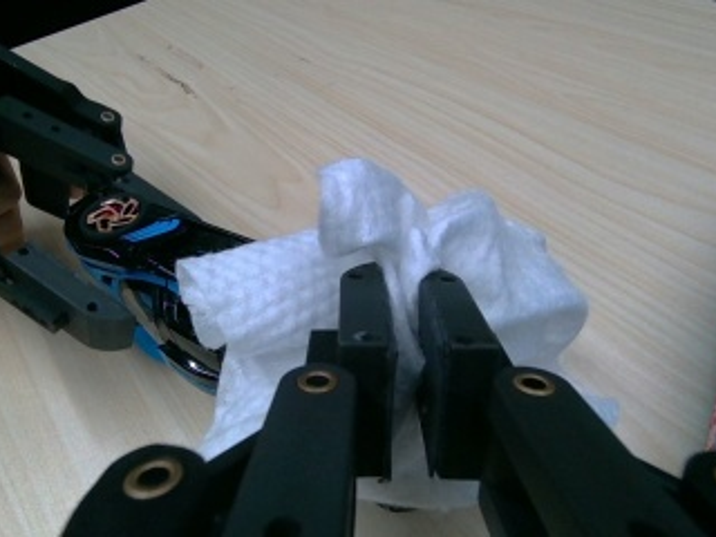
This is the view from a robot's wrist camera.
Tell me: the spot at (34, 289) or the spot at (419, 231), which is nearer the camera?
spot at (419, 231)

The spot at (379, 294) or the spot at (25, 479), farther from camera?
spot at (25, 479)

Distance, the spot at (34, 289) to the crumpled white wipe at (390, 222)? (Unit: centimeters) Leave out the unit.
11.2

